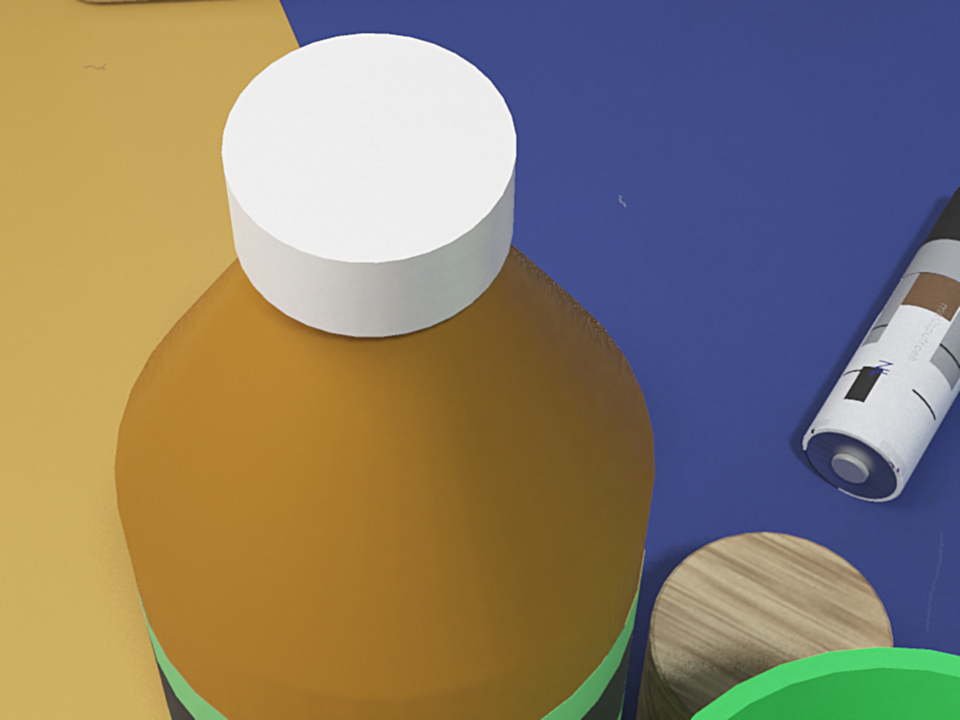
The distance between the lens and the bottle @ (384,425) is 9.5 inches.
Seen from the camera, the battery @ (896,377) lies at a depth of 16.7 inches.
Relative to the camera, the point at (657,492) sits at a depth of 17.1 inches.
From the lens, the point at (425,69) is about 9.2 inches away.
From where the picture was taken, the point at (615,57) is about 19.5 inches away.
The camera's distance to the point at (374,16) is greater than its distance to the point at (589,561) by 9.4 inches.
